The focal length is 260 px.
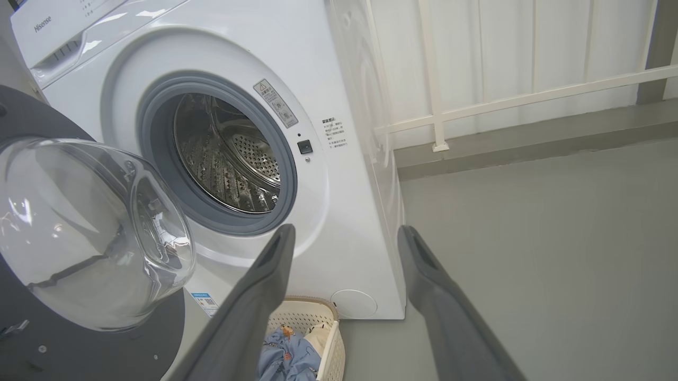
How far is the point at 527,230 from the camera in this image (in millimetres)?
757

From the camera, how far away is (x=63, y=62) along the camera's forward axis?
452mm

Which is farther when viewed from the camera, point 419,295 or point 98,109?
point 98,109

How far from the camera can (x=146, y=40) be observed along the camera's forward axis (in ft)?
1.315

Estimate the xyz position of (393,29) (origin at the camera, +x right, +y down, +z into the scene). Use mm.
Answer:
(243, -785, 1107)

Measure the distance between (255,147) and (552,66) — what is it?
4.013 feet

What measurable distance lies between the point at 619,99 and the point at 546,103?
0.969ft

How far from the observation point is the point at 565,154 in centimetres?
102.9

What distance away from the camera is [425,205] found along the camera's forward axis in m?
1.036

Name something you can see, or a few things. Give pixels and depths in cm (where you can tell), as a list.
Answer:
- white railing (514, 101): 112.1 cm
- basket (332, 339): 47.4 cm
- white washing machine (344, 211): 47.5 cm
- blue bear-print clothes (288, 360): 52.8 cm
- clear glass bowl (84, 233)

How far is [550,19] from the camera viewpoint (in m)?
0.945

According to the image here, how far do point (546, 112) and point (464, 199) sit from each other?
0.679m

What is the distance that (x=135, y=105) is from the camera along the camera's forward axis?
18.83 inches

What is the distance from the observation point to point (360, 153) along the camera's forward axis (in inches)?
16.28

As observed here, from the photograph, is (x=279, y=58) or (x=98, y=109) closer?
(x=279, y=58)

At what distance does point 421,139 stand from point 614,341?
3.563 feet

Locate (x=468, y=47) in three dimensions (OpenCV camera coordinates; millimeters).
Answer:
(552, -690, 1076)
